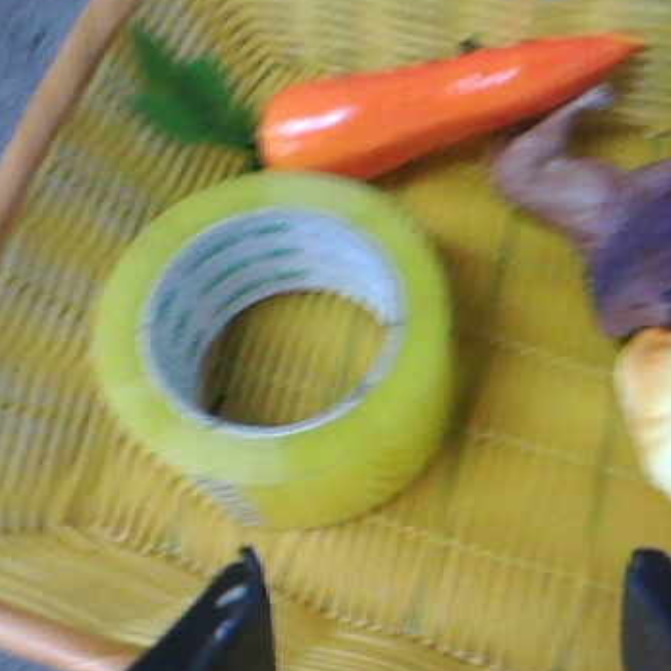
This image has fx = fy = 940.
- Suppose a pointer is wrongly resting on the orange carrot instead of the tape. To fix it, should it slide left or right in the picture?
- Left
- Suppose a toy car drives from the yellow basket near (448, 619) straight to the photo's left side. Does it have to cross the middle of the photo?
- Yes
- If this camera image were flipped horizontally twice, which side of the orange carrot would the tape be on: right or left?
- Left
